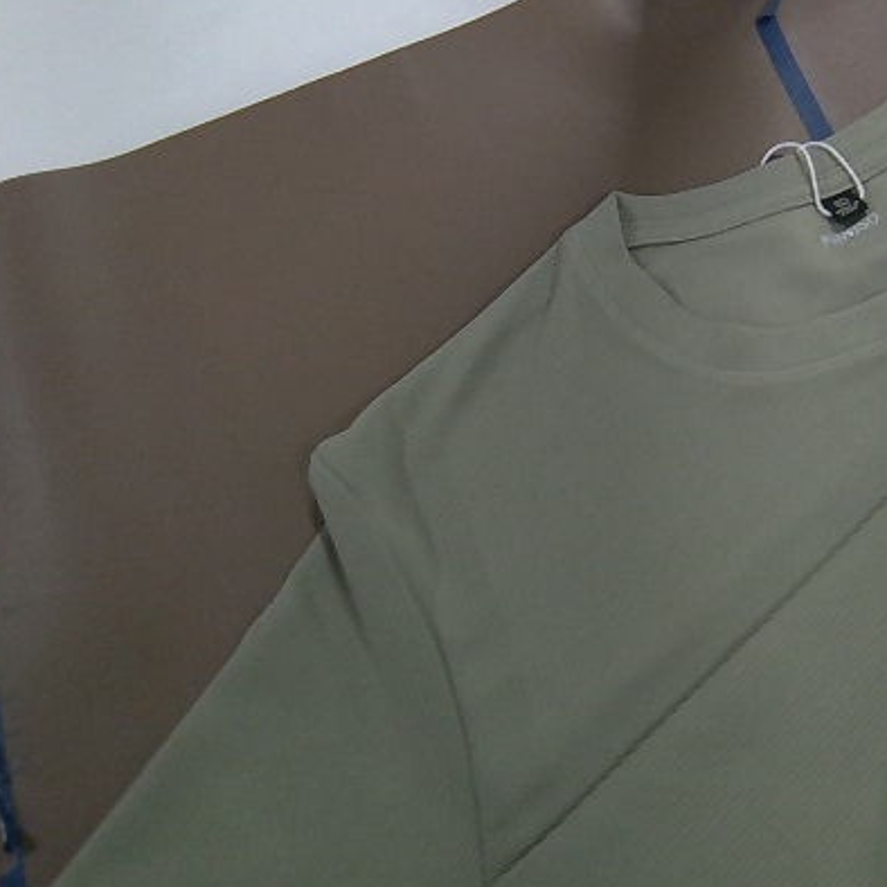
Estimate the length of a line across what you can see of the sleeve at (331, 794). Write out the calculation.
True size: about 12.6 cm
Edge pixels: (192, 707), (477, 885)
Apparent size = sqrt((477 - 192)^2 + (885 - 707)^2) = 336 px
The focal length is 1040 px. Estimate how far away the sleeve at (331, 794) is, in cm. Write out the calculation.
Depth = focal length * true size / apparent size = 1040 * 12.6 / 336 = 39.0 cm
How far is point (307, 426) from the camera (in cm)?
43.0
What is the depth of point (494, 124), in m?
0.471
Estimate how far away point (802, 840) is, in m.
0.351
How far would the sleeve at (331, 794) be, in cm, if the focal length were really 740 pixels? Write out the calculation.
Depth = focal length * true size / apparent size = 740 * 12.6 / 336 = 27.8 cm
